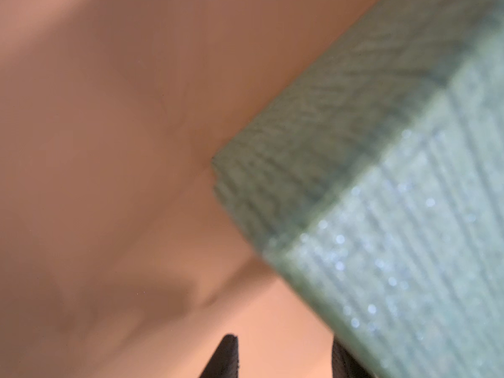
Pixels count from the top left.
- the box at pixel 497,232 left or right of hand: right
